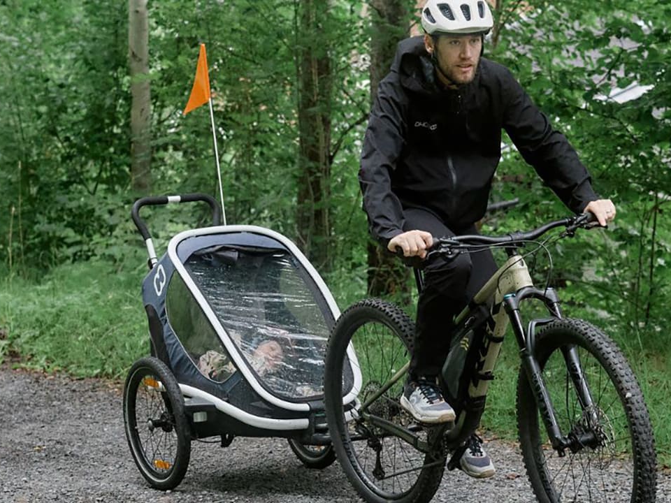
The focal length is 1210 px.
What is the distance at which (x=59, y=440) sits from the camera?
6618mm

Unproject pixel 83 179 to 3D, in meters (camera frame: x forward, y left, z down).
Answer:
(13.26, 2.78, -0.80)

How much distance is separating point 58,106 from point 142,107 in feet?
3.87

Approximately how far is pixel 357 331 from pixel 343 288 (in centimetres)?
489

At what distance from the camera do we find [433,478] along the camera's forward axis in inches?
182

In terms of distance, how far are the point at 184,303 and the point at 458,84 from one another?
1.80 m

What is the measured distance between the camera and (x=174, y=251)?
5.59m

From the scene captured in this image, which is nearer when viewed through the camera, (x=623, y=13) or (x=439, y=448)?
(x=439, y=448)

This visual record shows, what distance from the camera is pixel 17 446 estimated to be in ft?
21.2

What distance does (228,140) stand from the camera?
11.0m

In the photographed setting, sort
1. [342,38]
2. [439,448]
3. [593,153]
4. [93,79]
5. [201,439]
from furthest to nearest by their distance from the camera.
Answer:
[93,79]
[342,38]
[593,153]
[201,439]
[439,448]

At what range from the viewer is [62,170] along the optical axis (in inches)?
522

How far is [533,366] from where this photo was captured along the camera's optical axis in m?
4.17

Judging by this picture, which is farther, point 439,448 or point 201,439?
point 201,439

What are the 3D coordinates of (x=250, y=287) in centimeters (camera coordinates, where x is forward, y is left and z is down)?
(566, 40, 17)

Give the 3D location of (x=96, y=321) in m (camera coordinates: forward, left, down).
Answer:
(9.26, 1.84, 0.53)

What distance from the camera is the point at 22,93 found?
1286 centimetres

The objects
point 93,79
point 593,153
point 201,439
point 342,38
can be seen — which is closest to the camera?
point 201,439

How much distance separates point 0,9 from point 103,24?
2338 mm

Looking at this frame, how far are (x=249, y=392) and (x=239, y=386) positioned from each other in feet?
0.17

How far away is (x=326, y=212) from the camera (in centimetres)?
1042

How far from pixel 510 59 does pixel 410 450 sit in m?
4.76

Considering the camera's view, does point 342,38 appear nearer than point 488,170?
No
